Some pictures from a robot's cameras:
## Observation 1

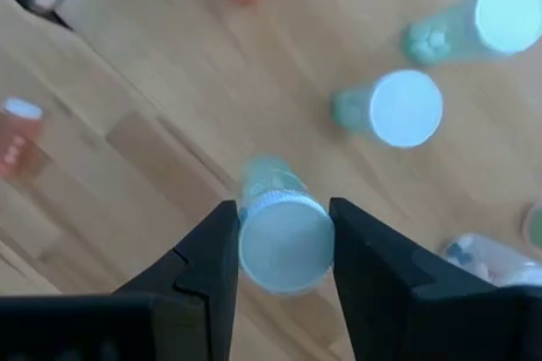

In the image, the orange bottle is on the left.
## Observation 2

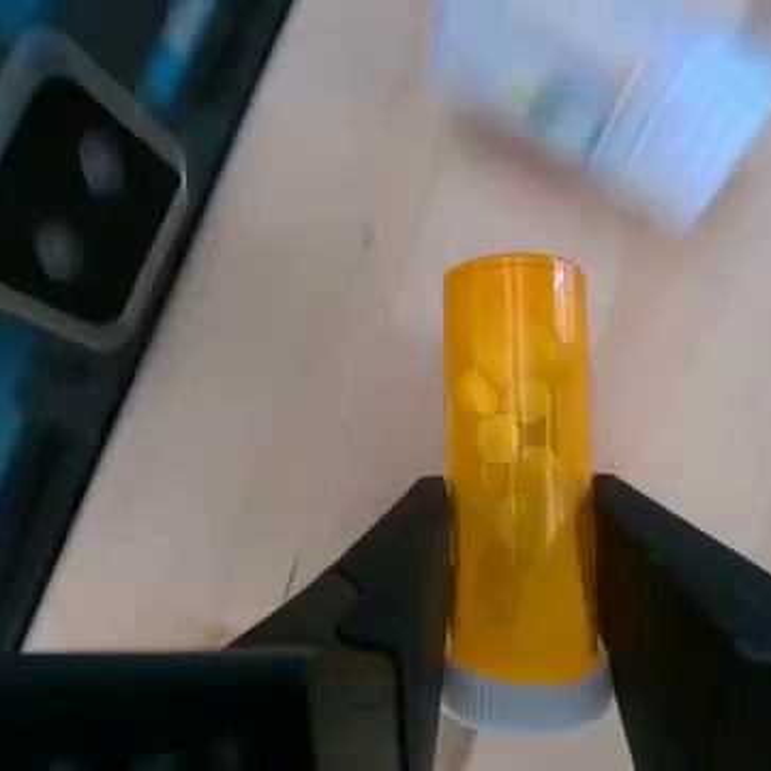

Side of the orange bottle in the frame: right.
